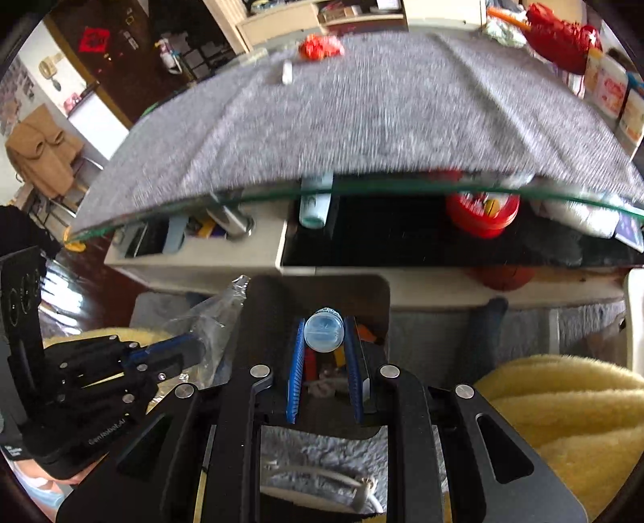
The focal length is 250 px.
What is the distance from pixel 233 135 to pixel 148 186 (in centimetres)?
13.3

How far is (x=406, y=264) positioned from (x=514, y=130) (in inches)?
8.09

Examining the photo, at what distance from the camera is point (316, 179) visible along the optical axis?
16.4 centimetres

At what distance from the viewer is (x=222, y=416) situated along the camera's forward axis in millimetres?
56

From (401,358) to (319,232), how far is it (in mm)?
290

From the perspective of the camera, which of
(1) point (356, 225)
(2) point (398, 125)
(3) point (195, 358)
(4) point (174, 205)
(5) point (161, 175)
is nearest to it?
(3) point (195, 358)

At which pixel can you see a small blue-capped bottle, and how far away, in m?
[323,329], 0.119 m

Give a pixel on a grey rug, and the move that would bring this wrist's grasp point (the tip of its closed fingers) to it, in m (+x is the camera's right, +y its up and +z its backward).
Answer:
(322, 451), offset (0.001, -0.339, -0.267)

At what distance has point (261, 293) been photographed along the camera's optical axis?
0.32m

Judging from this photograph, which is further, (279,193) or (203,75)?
(203,75)

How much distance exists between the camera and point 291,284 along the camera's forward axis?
31.5 centimetres

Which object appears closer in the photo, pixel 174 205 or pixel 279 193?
pixel 279 193

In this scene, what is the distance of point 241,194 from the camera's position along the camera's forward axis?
0.598 ft

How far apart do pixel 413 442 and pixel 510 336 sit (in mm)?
502

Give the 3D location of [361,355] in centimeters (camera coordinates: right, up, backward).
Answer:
(1.5, -3.3, -8.6)

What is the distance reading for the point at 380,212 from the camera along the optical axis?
1.113 ft

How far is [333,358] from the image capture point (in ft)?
1.49

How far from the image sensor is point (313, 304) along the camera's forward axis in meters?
0.30

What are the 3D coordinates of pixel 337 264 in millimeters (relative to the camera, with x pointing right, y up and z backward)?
(20, 1, -325)
